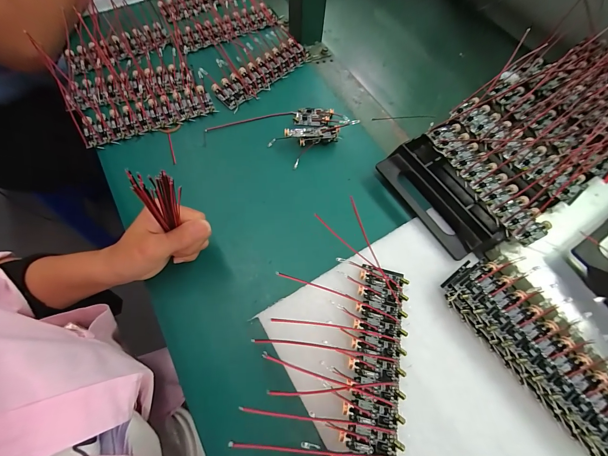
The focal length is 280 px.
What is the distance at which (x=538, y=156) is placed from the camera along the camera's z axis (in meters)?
0.314

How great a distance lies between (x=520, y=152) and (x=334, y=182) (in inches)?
8.46

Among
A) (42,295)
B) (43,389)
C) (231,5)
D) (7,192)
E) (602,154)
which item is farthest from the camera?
(7,192)

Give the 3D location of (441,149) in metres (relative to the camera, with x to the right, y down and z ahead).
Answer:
(0.155, -0.089, 0.310)

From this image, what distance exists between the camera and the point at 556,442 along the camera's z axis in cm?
22.5

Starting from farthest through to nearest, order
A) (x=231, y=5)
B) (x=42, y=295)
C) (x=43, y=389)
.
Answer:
(x=231, y=5) > (x=42, y=295) > (x=43, y=389)

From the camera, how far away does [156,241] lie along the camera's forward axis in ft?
0.743

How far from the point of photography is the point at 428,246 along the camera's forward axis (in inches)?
11.48

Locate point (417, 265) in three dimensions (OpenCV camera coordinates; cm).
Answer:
(11.5, 3.7, 28.1)

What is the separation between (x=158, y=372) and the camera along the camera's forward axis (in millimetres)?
394

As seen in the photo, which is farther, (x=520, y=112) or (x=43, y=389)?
(x=520, y=112)

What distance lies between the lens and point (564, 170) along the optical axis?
12.13 inches

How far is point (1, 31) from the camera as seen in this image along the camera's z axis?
33.8cm

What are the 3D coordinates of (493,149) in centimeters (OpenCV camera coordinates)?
(22.0, -9.1, 31.8)

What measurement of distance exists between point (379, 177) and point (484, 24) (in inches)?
14.94

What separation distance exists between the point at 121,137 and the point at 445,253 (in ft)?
1.304

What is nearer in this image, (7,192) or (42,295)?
(42,295)

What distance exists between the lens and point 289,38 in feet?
1.346

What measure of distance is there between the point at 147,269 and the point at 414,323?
0.237 meters

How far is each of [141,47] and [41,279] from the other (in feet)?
1.130

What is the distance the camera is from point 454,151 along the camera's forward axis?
310 mm

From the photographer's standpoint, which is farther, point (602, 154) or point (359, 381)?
point (602, 154)

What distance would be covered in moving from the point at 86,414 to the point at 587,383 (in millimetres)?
369
